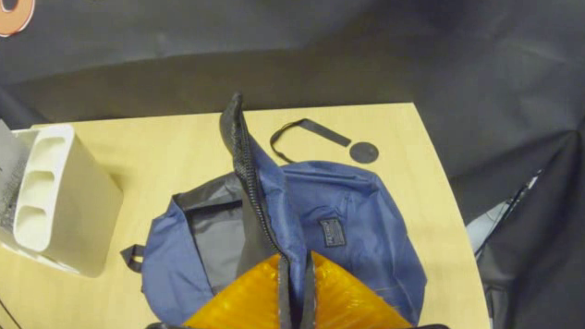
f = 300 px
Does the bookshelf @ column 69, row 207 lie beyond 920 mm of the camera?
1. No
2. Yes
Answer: 1
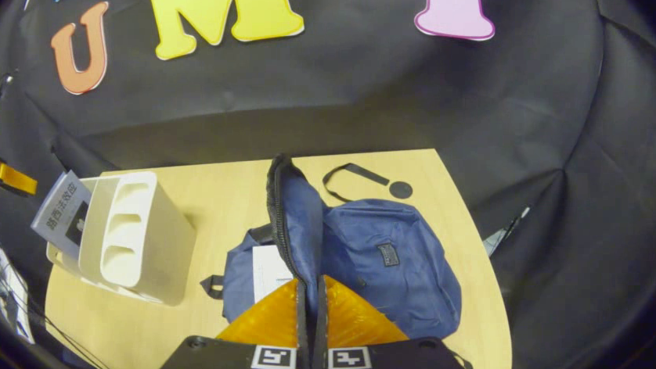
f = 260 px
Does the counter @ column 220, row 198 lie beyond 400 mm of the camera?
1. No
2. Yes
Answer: 2
